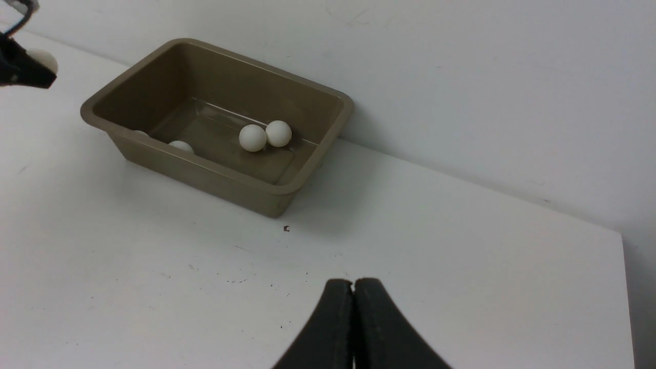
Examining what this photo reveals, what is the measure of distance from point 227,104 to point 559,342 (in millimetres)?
579

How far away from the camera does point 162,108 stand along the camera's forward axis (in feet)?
2.320

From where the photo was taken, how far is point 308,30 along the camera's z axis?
64.3cm

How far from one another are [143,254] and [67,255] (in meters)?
0.084

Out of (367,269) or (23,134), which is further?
(23,134)

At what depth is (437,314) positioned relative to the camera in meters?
0.557

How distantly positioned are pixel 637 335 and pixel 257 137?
0.747 m

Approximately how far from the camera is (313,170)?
1.853 feet

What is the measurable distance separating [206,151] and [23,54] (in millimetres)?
251

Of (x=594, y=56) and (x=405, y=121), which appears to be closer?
(x=594, y=56)

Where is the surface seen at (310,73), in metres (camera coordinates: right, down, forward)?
(-0.041, -0.177, 0.689)

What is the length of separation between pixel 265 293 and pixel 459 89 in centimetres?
36.5

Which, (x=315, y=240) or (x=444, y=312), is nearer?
(x=444, y=312)

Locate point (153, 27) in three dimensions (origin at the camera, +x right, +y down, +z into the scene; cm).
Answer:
(-29.0, -26.0, 73.5)

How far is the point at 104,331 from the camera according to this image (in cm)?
49.2

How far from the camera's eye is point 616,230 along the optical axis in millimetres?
695

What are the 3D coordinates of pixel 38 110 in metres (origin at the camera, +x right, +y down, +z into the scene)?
(-0.447, -0.122, 0.696)

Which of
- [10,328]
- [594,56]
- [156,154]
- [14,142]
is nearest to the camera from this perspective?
[10,328]

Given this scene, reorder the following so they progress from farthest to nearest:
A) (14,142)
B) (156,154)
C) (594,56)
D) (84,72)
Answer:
(84,72) → (14,142) → (156,154) → (594,56)

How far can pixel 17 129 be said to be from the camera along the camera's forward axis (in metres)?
0.666

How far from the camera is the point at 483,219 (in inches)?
26.40

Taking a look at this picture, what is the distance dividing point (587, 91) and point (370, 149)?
30.8 cm

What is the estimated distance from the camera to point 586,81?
1.839 feet
